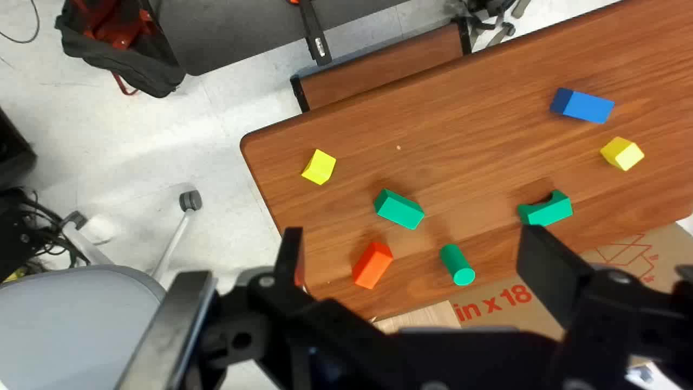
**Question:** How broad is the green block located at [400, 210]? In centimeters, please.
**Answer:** 3.5

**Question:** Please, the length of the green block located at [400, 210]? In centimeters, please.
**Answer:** 6.8

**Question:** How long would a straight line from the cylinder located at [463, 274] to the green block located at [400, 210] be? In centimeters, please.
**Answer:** 13.2

